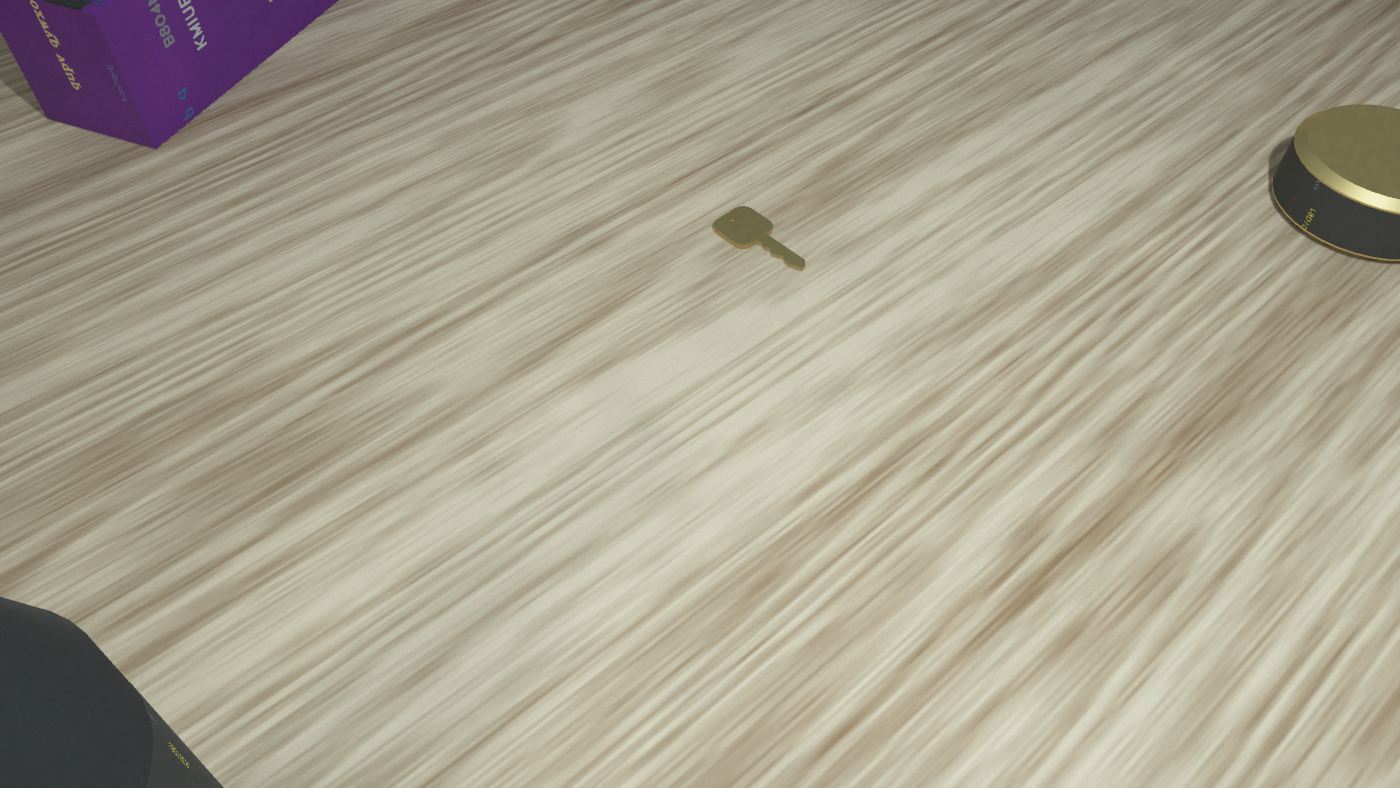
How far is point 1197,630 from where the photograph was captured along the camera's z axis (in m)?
0.372

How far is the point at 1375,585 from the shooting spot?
1.260 ft

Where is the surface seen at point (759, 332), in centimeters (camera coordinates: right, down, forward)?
(2.6, -2.7, 46.7)

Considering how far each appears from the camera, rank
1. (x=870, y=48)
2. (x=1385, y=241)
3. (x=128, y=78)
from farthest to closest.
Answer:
1. (x=870, y=48)
2. (x=128, y=78)
3. (x=1385, y=241)

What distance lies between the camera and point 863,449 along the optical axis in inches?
16.70

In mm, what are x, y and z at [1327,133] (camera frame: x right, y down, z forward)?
(300, -125, 507)

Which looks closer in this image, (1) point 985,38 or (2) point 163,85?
(2) point 163,85

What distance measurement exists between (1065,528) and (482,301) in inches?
10.47

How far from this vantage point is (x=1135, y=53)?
2.027 feet

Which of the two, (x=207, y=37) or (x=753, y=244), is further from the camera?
(x=207, y=37)

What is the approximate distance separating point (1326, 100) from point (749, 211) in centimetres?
33.9

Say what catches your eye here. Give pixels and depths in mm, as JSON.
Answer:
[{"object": "key", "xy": [754, 233], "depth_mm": 506}]

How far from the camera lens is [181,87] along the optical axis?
21.90 inches

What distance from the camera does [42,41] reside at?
0.524 metres

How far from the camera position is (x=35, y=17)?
51.2cm

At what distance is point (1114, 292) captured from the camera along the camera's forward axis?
1.591ft

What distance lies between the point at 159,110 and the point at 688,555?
37.7 centimetres

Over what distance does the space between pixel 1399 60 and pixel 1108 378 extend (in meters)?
0.340
